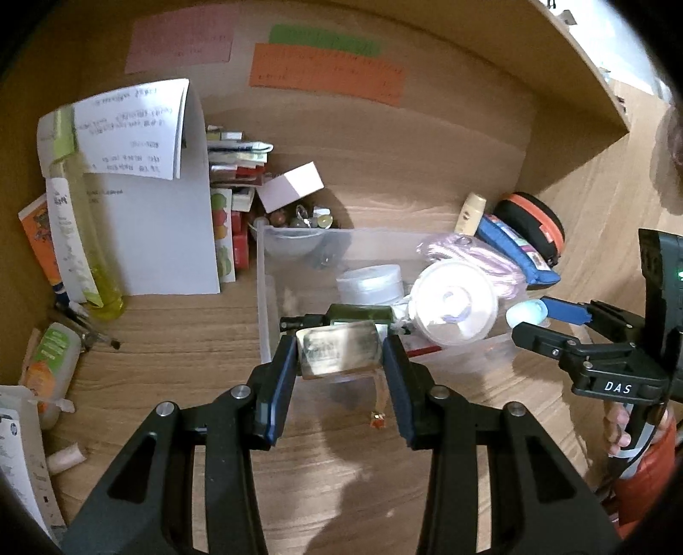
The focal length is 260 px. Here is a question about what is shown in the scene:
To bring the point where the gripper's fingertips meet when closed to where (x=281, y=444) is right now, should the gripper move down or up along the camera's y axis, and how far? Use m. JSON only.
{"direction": "down", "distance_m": 0.084}

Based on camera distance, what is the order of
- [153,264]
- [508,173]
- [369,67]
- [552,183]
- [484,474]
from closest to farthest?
[484,474] → [153,264] → [369,67] → [552,183] → [508,173]

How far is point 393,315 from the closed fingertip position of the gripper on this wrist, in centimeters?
8.9

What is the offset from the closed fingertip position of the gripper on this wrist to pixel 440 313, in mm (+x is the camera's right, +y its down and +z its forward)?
(72, -8, 49)

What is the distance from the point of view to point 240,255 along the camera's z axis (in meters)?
0.27

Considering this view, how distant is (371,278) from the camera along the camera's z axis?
236 millimetres

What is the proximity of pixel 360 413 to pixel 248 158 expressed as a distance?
9.49 inches

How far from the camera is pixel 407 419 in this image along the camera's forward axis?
69mm

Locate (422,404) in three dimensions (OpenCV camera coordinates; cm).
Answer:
(2.5, 3.9, 7.1)

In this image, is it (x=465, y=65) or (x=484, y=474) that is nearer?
(x=484, y=474)

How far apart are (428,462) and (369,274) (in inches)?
6.80

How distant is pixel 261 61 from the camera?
0.752ft

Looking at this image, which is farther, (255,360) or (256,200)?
(256,200)

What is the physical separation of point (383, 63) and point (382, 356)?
0.36 metres

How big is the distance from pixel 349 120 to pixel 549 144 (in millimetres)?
399

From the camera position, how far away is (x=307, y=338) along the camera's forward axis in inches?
4.79

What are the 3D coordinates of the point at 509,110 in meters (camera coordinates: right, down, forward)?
(0.313, -0.308, 0.340)

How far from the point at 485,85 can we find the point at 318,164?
0.32 meters

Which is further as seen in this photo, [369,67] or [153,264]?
[369,67]

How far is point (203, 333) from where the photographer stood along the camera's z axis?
0.718ft

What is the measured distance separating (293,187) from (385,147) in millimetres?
164

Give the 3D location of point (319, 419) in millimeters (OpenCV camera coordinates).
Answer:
(-17, 108, 177)

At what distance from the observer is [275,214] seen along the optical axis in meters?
0.28

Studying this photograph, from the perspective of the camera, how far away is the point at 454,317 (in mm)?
176

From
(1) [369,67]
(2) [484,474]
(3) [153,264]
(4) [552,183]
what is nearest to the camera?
(2) [484,474]

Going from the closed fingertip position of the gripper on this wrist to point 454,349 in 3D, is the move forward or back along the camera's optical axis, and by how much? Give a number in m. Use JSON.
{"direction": "forward", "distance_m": 0.026}

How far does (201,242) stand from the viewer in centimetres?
22.6
